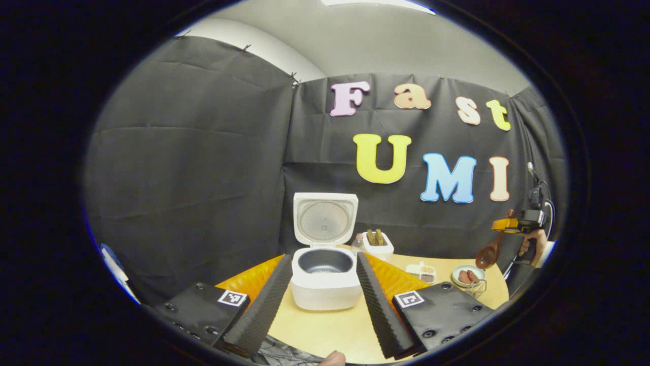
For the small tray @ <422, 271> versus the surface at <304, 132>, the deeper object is the surface at <304, 132>.
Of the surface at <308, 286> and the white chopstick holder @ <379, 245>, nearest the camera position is the surface at <308, 286>.
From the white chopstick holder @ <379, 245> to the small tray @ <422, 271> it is 307mm.
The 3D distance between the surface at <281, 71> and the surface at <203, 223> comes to 1465mm.
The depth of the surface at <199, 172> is 641mm.
